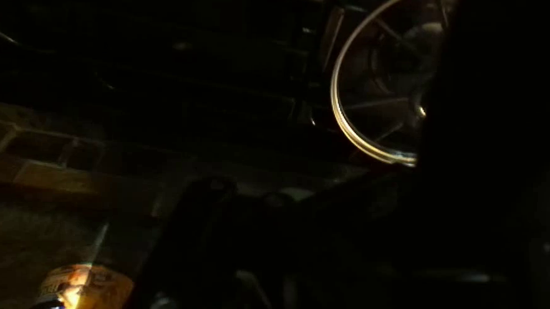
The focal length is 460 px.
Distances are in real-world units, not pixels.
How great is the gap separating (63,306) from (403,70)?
1.109 ft

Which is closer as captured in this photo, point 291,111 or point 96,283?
point 96,283

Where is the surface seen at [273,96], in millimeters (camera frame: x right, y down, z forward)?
(-1, -56, 441)

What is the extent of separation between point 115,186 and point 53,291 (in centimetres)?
14.2

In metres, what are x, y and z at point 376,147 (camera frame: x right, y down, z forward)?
(0.100, -0.007, 0.449)

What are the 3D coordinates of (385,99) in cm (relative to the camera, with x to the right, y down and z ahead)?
(10.2, -5.1, 41.7)

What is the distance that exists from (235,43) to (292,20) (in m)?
0.054

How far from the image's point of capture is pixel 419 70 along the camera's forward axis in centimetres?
39.8

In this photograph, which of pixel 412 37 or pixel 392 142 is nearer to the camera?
pixel 412 37

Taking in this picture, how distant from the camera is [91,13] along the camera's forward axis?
381 mm

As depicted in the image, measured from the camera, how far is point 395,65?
395 mm

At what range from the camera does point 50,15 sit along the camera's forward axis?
0.384 m

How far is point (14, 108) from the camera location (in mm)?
518

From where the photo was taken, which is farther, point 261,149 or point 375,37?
point 261,149

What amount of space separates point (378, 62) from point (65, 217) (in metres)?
0.293

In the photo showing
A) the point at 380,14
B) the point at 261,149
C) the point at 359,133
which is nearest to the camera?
the point at 380,14

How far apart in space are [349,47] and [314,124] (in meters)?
0.115

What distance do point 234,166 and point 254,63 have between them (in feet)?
0.558

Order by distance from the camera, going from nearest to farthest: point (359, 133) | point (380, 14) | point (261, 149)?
point (380, 14)
point (359, 133)
point (261, 149)

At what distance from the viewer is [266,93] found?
436 mm

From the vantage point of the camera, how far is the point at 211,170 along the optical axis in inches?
21.29

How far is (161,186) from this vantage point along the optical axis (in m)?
0.512

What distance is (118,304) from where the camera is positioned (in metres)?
0.391
